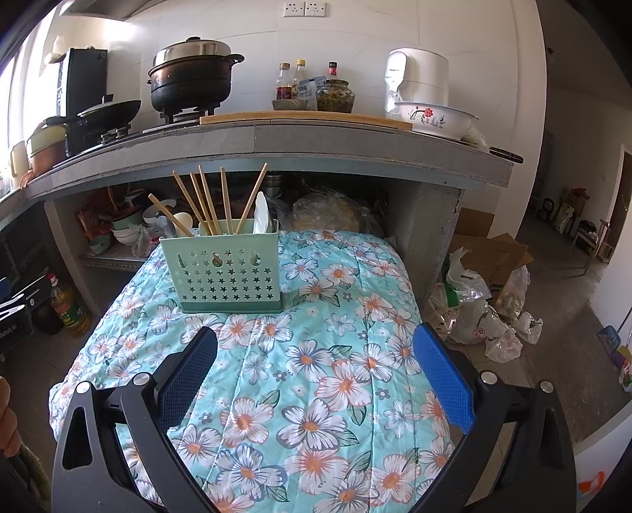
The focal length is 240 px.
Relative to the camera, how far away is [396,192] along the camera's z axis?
699 mm

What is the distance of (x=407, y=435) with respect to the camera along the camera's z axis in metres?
0.216

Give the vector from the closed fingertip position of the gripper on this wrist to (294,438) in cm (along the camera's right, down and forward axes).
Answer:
(-2.2, 16.6, 9.4)

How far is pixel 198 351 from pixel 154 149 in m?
0.545

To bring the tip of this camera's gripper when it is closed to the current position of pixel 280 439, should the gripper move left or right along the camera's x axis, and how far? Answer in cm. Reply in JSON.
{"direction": "left", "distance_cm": 3.9}

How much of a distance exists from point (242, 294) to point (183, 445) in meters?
0.248

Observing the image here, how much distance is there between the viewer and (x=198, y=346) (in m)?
0.084

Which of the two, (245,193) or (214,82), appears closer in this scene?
(214,82)

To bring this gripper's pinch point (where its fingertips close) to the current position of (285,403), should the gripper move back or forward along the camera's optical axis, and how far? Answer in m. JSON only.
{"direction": "forward", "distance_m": 0.132}

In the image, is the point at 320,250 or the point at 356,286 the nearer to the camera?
the point at 356,286

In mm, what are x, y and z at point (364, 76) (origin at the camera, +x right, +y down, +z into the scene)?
(206, -740, 754)

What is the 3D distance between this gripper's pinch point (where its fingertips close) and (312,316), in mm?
251

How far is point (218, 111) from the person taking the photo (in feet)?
2.748

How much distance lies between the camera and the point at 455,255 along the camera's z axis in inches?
27.85

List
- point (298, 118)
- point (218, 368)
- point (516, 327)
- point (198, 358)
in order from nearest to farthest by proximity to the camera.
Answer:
1. point (198, 358)
2. point (218, 368)
3. point (298, 118)
4. point (516, 327)

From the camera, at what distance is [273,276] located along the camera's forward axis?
0.362 meters

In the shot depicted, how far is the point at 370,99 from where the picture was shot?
0.807 metres

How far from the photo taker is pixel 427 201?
53.9 cm

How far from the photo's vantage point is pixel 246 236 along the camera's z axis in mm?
323

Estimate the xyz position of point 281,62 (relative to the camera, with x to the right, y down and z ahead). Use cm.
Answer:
(-13.0, -79.6, 73.0)

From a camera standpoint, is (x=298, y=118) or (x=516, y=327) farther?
(x=516, y=327)

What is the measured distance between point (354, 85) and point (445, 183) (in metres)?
0.605

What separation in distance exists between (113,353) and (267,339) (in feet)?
0.894

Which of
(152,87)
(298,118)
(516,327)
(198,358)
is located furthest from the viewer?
(516,327)

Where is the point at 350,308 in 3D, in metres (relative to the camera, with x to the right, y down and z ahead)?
(0.061, 0.079, 0.394)

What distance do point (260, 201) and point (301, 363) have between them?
23.0cm

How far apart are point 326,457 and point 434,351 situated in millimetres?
219
